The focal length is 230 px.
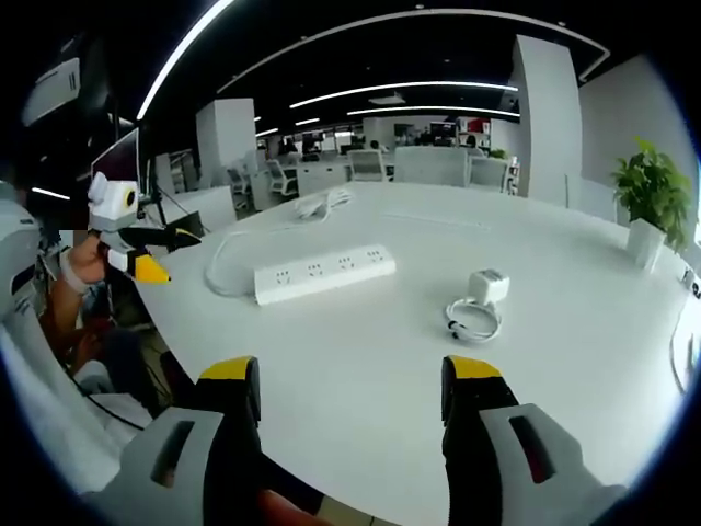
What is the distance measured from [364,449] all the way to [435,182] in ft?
4.657

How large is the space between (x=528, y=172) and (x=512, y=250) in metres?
2.670

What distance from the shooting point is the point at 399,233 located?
0.486 m

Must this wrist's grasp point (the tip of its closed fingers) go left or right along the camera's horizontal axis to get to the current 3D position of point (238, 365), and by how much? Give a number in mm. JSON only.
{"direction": "left", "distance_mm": 63}

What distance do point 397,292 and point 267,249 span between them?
0.299 m

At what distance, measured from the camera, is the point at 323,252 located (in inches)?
16.96

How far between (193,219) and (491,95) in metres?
5.623

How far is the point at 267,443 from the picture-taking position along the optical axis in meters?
0.130

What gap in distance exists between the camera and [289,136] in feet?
15.426

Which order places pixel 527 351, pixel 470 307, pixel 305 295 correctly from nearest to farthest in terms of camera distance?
pixel 527 351, pixel 470 307, pixel 305 295

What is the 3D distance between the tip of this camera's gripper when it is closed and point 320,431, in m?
0.084

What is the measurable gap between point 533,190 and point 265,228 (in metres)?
2.931

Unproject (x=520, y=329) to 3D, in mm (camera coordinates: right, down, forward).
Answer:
(197, 78, 207)

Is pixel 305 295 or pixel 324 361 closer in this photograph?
pixel 324 361

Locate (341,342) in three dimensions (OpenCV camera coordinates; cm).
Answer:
(-1.0, 8.4, 23.0)

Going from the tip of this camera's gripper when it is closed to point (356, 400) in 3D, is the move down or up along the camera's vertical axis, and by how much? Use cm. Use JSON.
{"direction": "down", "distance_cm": 5.9}

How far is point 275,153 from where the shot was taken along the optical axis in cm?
468.7

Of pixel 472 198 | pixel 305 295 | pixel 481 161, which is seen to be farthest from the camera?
pixel 481 161

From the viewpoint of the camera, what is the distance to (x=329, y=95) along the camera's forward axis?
4130 millimetres

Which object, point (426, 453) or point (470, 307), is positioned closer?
point (426, 453)

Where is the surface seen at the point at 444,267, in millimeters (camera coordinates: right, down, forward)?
(148, 10, 347)

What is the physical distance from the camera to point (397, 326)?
24.6 centimetres

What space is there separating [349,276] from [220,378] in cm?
25.4

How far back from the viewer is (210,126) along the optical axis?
322.5cm

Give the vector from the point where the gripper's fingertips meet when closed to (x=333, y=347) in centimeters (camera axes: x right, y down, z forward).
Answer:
(-2.9, 3.2, 9.7)

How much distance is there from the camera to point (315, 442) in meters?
0.134

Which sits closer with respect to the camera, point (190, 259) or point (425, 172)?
point (190, 259)
